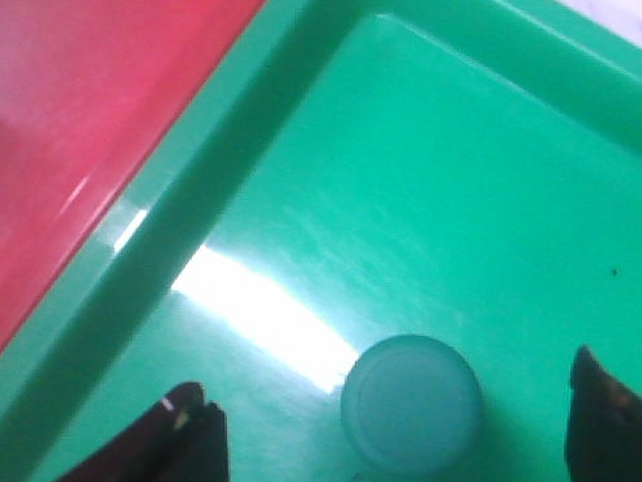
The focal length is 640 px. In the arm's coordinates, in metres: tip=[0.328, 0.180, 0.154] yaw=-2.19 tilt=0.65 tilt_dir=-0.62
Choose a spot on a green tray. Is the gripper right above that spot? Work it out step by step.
Green tray: pixel (423, 152)
Where the gripper would land: (395, 430)
Error right in the image ≈ 0.014 m
Error up in the image ≈ 0.111 m
Image right, in the arm's axes = (cos(yaw), sin(yaw)) = (cos(-2.19), sin(-2.19)) = (-0.580, -0.814)
Image up, in the arm's axes = (-sin(yaw), cos(yaw)) = (0.814, -0.580)
Move = error right × image right + error up × image up = 0.014 × (-0.580, -0.814) + 0.111 × (0.814, -0.580) = (0.082, -0.076) m
New position = tip + move = (0.328, 0.180) + (0.082, -0.076) = (0.410, 0.104) m
Distance to move = √(0.082² + (-0.076)²) = 0.112 m
Lined up (within 0.02 m)? 0.112 ≥ 0.02, so no
